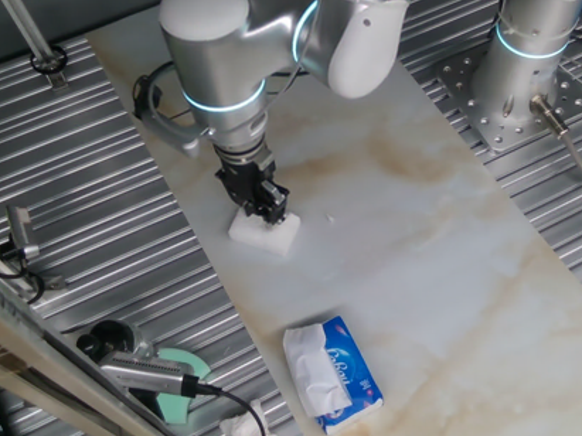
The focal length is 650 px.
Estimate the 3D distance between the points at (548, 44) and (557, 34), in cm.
2.2
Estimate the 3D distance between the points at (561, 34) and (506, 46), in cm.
9.1
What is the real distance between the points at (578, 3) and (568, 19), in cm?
2.9
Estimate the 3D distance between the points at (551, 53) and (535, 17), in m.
0.093
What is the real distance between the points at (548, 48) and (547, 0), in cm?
10.8
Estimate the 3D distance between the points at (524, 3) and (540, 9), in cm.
2.6
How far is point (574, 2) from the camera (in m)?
0.982
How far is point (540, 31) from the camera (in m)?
1.029
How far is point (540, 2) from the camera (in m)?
0.980
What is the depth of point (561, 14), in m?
0.998
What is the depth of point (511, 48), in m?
1.084
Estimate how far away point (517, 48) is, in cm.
107.7
